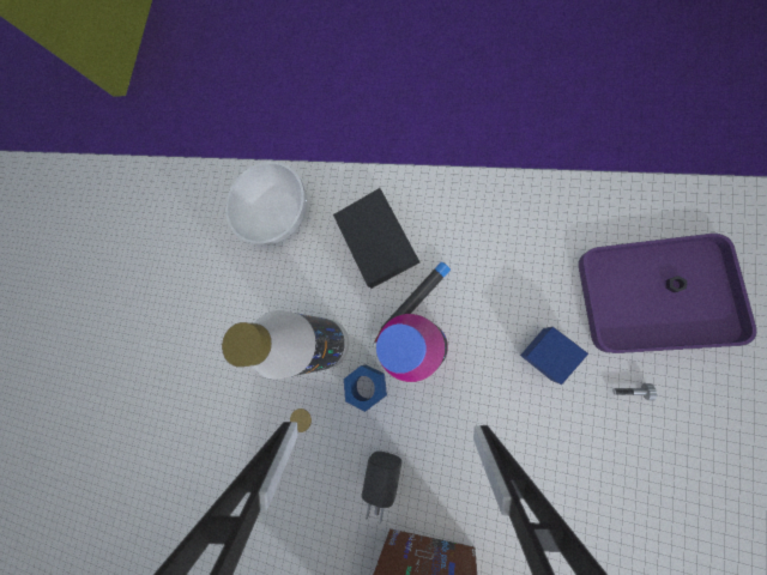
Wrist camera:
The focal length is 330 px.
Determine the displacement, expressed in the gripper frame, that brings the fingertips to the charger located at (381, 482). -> 0.4 cm left, then 14.7 cm down, then 13.3 cm forward
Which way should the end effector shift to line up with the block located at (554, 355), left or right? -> right
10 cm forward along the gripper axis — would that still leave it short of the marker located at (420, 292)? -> yes
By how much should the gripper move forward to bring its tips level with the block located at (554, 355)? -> about 14.9 cm
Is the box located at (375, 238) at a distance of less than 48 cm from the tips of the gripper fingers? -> yes
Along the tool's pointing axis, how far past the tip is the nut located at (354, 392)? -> about 18.9 cm
